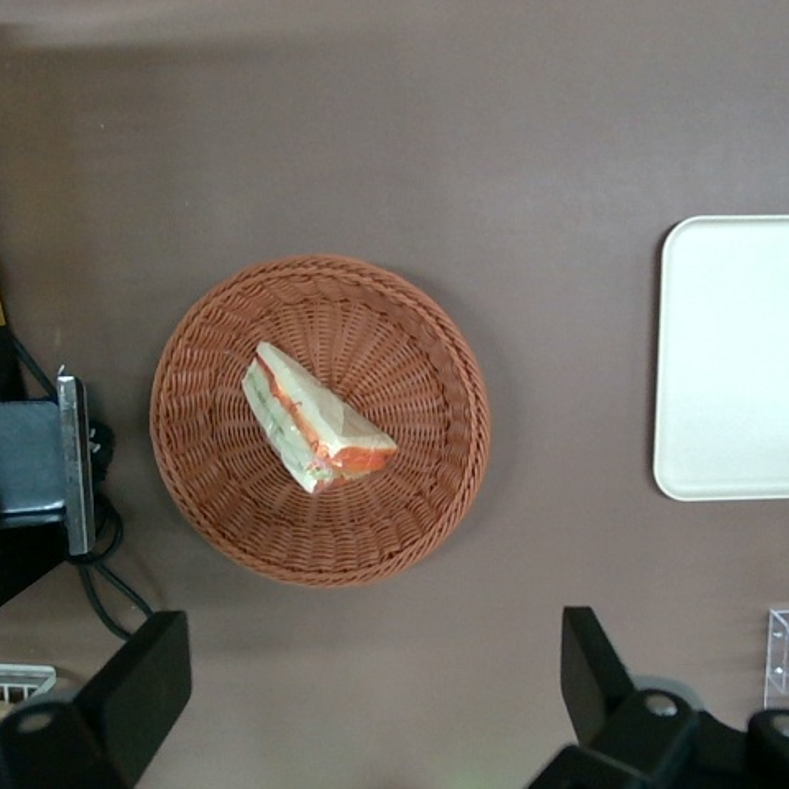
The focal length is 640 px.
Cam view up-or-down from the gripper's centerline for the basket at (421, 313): Up
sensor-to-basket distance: 0.533 meters
